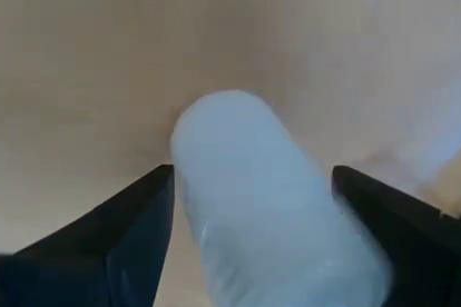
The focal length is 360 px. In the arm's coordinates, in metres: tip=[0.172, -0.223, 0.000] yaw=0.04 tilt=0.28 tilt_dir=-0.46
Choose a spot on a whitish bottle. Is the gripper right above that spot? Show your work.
Whitish bottle: pixel (251, 205)
Spot straight below the gripper: (256, 187)
Error right in the picture ≈ -0.009 m
Error up in the picture ≈ 0.010 m, after correcting for the viewing angle (in raw pixels, the point is below the landing spot)
Picture right, in the arm's axes = (cos(yaw), sin(yaw)) = (cos(0.04), sin(0.04)) = (0.999, 0.040)
Picture up, in the arm's axes = (-sin(yaw), cos(yaw)) = (-0.040, 0.999)
Move = error right × picture right + error up × picture up = -0.009 × (0.999, 0.040) + 0.010 × (-0.040, 0.999) = (-0.009, 0.010) m
Target = tip + move = (0.172, -0.223) + (-0.009, 0.010) = (0.163, -0.213) m
Length of the move = √((-0.009)² + 0.010²) = 0.013 m
Lined up (within 0.02 m)? 0.013 < 0.02, so yes
